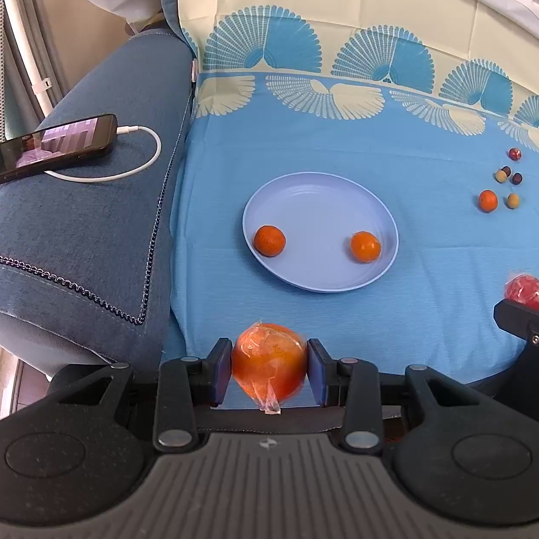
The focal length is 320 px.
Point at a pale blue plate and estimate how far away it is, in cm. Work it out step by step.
Location: (313, 205)
Edge pixels: (243, 210), (396, 254)
Size in the image = √((396 - 243)² + (254 - 210)²) = 159 px
Real size ≈ 20.3 cm
Distance = focal length × real size / size in the image = 320 × 20.3 / 159 = 40.9 cm
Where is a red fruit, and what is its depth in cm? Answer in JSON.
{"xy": [528, 293], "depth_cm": 14.7}
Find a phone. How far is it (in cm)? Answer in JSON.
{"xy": [50, 147], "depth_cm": 25.4}
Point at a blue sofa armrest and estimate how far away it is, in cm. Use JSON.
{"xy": [65, 248], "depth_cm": 22.4}
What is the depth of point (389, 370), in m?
0.321
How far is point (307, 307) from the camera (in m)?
0.361
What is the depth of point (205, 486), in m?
0.046
